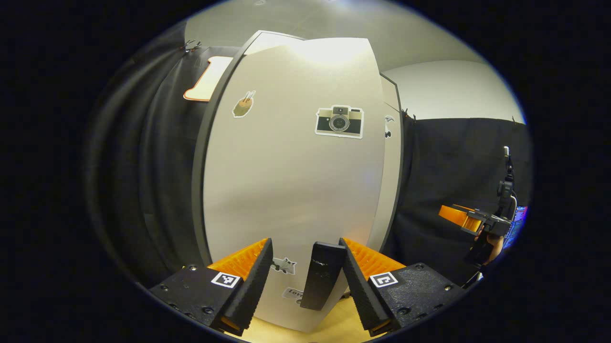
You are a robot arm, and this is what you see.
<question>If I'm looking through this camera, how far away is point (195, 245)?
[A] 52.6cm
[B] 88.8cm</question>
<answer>[A]</answer>
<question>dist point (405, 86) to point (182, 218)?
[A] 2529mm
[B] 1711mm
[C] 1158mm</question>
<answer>[A]</answer>
